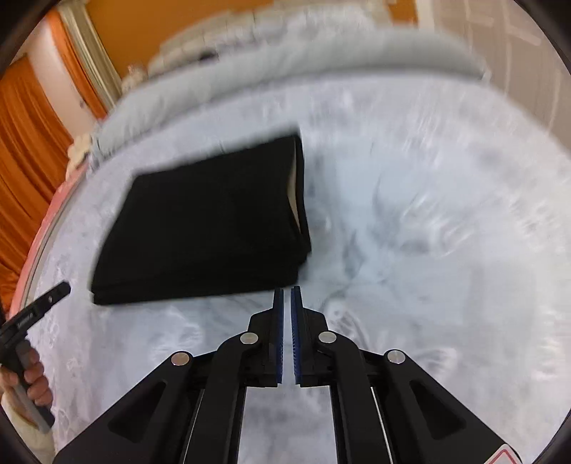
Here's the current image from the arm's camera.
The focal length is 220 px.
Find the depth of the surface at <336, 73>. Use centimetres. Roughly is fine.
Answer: Its depth is about 53 cm.
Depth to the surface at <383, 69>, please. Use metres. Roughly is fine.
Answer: Around 0.50 m.
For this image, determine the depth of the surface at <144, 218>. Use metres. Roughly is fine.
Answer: Maybe 0.26 m.
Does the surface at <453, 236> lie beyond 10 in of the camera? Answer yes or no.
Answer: no
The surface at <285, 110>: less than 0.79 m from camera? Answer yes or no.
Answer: yes
